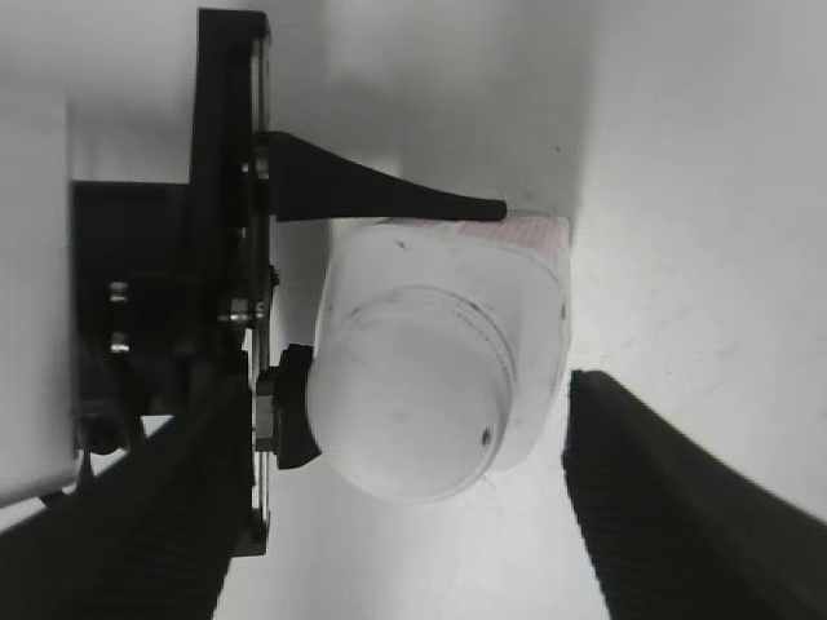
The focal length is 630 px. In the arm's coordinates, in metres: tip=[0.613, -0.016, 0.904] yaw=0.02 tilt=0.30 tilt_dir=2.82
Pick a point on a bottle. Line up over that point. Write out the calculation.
Bottle: at (530, 277)
Going straight down, the gripper lands at: (410, 419)
Offset right in the image: about 0.019 m
Offset up in the image: about 0.022 m
Image right, in the arm's axes = (cos(yaw), sin(yaw)) = (cos(0.02), sin(0.02)) = (1.000, 0.020)
Image up, in the arm's axes = (-sin(yaw), cos(yaw)) = (-0.020, 1.000)
Move = offset right * image right + offset up * image up = 0.019 * (1.000, 0.020) + 0.022 * (-0.020, 1.000) = (0.019, 0.022) m
Target = tip + move = (0.613, -0.016) + (0.019, 0.022) = (0.632, 0.006) m
Length of the move = sqrt(0.019^2 + 0.022^2) = 0.029 m
Lined up before the move (within 0.02 m)? 0.029 >= 0.02, so no
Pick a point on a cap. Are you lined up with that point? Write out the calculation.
Cap: at (414, 394)
Going straight down, the gripper lands at: (410, 419)
Offset right in the image: about 0.002 m
Offset up in the image: about 0.007 m
Image right, in the arm's axes = (cos(yaw), sin(yaw)) = (cos(0.02), sin(0.02)) = (1.000, 0.020)
Image up, in the arm's axes = (-sin(yaw), cos(yaw)) = (-0.020, 1.000)
Move = offset right * image right + offset up * image up = 0.002 * (1.000, 0.020) + 0.007 * (-0.020, 1.000) = (0.002, 0.007) m
Target = tip + move = (0.613, -0.016) + (0.002, 0.007) = (0.615, -0.009) m
Length of the move = sqrt(0.002^2 + 0.007^2) = 0.007 m
Lined up (within 0.02 m)? 0.007 < 0.02, so yes
